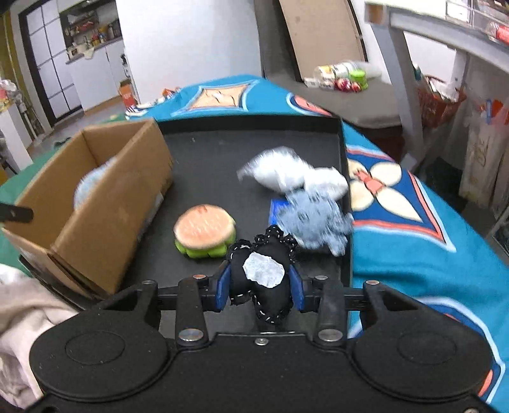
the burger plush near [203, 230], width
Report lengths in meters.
0.062 m

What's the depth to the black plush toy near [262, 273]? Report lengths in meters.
0.122 m

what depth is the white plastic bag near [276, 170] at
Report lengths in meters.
0.255 m

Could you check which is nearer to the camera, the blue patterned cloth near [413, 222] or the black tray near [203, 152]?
the blue patterned cloth

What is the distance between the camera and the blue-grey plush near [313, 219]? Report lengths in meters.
0.202 m

